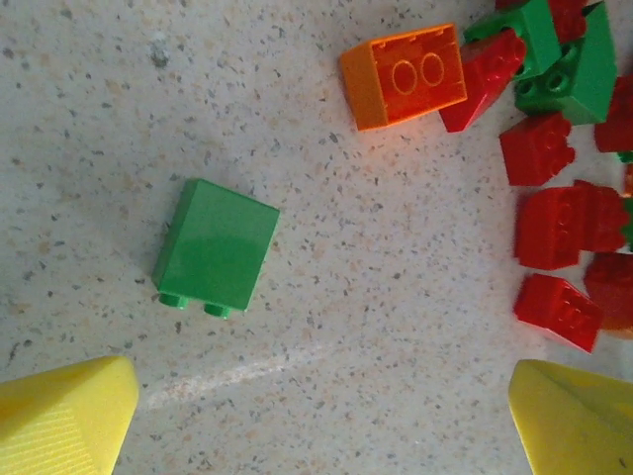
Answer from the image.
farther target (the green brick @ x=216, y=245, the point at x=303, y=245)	The point at x=303, y=245.
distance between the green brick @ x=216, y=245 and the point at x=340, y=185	6.4 cm.
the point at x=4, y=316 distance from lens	11.3 cm.
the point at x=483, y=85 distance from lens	16.7 cm.
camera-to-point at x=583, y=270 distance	28.1 cm.
